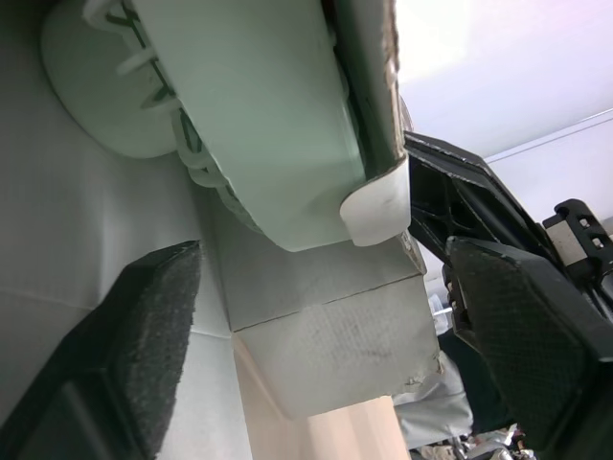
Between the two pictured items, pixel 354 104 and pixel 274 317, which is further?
pixel 274 317

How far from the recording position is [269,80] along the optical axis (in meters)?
0.06

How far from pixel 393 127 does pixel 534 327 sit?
0.143ft

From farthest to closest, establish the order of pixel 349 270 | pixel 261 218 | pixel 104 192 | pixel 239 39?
pixel 349 270 → pixel 104 192 → pixel 261 218 → pixel 239 39

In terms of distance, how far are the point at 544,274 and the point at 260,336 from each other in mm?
111

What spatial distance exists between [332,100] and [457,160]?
7.2 cm

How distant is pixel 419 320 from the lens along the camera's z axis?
14.3 centimetres

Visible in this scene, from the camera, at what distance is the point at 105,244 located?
0.329 feet

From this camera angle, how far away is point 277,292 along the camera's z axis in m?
0.15

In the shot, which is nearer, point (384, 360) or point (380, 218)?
point (380, 218)

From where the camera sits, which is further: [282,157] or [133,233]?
[133,233]

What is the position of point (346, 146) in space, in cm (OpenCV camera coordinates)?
(0.7, -1.6, 7.0)

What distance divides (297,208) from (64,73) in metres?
0.07

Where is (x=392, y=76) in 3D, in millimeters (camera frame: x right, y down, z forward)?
(14, -25, 61)

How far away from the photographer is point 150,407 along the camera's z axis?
2.68 inches

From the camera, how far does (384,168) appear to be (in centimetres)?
7.5

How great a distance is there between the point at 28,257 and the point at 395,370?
5.25 inches

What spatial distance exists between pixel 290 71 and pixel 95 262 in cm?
6.9

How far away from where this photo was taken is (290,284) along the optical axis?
149mm

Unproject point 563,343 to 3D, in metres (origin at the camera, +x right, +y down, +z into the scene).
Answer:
(0.041, 0.018, 0.060)

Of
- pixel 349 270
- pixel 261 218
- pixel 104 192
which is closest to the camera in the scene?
pixel 261 218

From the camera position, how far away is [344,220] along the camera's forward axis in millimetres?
84

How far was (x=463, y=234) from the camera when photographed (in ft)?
0.40
